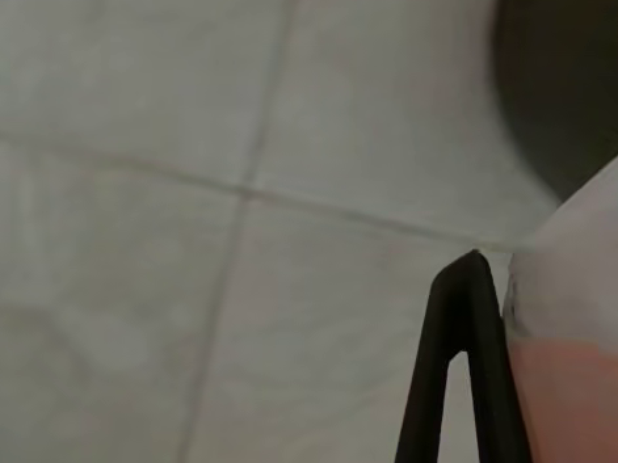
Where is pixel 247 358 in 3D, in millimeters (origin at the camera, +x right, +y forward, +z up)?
(-31, 447, -66)

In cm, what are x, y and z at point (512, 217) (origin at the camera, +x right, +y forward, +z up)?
(10.6, 44.0, 0.8)

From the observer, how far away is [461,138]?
0.426 m

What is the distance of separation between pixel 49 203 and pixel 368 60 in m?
0.161

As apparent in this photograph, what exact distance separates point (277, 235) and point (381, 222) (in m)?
0.052

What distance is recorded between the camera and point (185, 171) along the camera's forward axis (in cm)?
41.6

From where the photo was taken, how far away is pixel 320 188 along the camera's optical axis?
0.425 meters

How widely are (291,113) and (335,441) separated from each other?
0.591ft

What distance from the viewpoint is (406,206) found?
0.432m

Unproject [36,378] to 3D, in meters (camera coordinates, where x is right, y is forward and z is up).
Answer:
(-0.133, 0.437, -0.073)

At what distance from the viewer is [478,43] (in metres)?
0.414

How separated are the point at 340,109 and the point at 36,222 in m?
0.150

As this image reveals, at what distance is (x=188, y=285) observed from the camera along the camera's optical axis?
1.418 ft

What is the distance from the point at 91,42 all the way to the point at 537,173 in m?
0.219

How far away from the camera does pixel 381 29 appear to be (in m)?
0.408

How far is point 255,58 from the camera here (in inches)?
15.96

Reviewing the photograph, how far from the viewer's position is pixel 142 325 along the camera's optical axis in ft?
1.429

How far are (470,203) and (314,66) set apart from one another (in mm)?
104
